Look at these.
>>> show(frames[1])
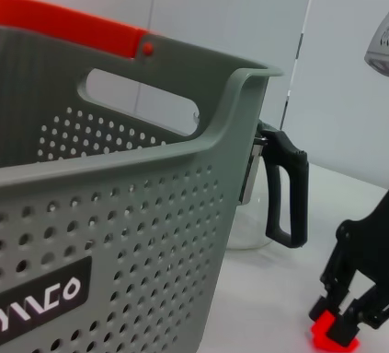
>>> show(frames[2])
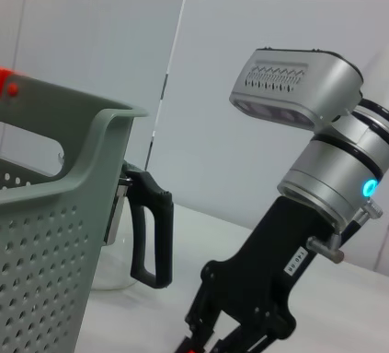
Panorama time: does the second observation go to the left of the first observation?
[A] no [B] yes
[A]
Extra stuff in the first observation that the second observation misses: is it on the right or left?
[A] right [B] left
[B]
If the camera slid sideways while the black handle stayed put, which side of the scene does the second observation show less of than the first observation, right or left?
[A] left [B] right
[A]
